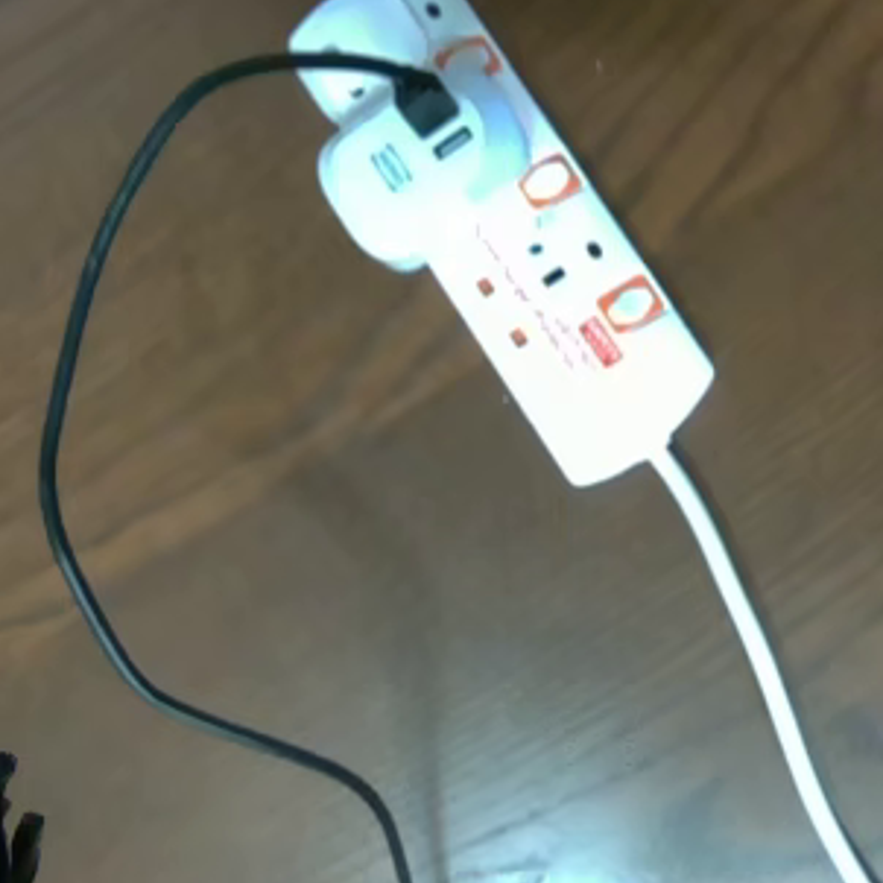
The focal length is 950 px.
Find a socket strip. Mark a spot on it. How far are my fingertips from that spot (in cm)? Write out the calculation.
Where the fingertips would meet: pixel (445, 805), depth ≈ 9.5 cm
Socket strip: pixel (551, 285), depth ≈ 33.8 cm
Ahead = object depth − fingertip depth = 33.8 − 9.5 = 24.3 cm
Right of the fingertips ≈ 3.7 cm
Down from the fingertips ≈ -9.6 cm
Straight-line distance = √(ahead² + right² + down²) = √(24.3² + 3.7² + (-9.6)²) = 26.4 cm
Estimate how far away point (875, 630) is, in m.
0.343
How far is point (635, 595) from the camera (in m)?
0.357
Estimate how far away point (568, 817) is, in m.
0.361
